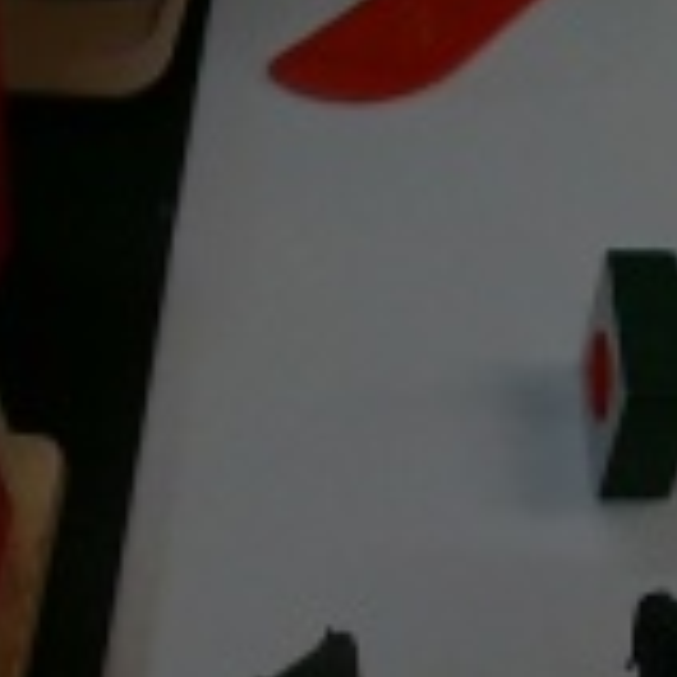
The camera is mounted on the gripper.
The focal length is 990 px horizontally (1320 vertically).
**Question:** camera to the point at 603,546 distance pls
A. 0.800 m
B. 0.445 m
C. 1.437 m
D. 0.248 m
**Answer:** D. 0.248 m

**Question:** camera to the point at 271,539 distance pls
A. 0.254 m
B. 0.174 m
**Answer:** A. 0.254 m

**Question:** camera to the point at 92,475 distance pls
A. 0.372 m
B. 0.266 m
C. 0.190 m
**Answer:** B. 0.266 m

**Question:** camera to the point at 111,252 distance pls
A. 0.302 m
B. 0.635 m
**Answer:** A. 0.302 m

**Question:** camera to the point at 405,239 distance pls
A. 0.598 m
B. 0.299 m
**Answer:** B. 0.299 m

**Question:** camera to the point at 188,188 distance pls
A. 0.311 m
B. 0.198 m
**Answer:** A. 0.311 m

